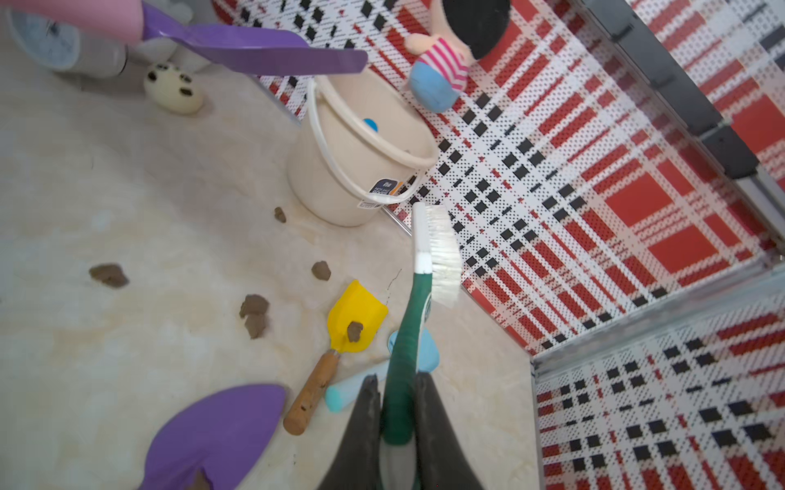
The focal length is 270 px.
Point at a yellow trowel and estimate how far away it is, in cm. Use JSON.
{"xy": [358, 313], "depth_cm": 39.0}
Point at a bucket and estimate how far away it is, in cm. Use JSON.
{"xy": [350, 165], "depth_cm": 37.1}
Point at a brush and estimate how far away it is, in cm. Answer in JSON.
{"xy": [437, 254], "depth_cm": 16.2}
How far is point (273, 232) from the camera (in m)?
0.39
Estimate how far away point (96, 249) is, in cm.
25.9
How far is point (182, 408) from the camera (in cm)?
23.5
